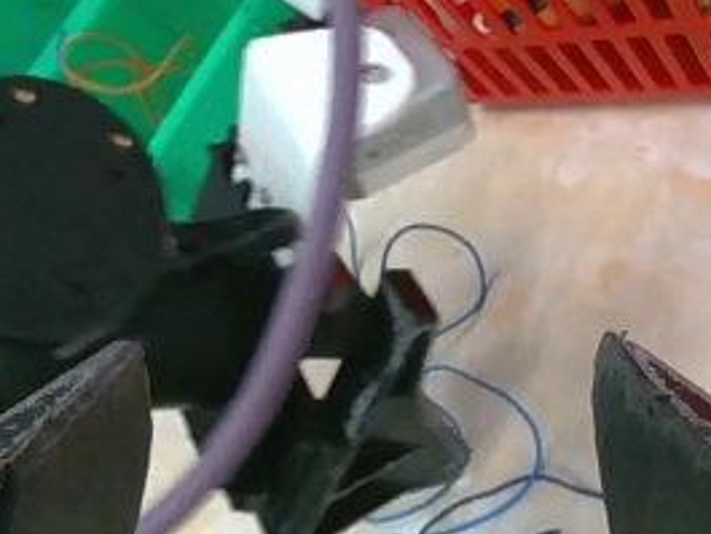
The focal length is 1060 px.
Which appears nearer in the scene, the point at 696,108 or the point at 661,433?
the point at 661,433

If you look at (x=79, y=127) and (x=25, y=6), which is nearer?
(x=79, y=127)

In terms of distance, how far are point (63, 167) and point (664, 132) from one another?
0.982 feet

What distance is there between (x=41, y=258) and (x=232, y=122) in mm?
307

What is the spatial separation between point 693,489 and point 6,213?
0.489ft

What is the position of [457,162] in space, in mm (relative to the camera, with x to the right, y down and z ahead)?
(48, -49, 492)

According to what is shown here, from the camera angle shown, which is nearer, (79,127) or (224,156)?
(79,127)

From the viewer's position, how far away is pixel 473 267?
46.1 cm

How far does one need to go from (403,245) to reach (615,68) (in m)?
0.127

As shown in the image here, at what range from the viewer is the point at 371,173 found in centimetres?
27.9

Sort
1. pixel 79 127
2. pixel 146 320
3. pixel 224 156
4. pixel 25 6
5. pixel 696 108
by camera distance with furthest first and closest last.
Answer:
pixel 25 6 > pixel 696 108 > pixel 224 156 > pixel 146 320 > pixel 79 127

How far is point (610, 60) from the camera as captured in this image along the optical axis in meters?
0.418

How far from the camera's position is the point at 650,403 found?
4.65 inches

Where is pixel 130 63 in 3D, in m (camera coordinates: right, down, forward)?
(-0.122, -0.111, 0.574)

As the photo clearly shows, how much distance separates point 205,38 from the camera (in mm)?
601

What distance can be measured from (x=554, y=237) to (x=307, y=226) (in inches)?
8.10

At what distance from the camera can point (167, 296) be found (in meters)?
0.250

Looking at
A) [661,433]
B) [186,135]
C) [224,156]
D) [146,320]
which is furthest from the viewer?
[186,135]

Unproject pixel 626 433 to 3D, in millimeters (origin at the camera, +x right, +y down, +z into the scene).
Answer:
(33, 20, 128)

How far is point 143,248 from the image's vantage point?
0.218 m

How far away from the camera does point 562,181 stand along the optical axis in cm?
45.8

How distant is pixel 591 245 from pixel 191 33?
0.280 meters

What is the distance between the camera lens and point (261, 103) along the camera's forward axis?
0.938ft
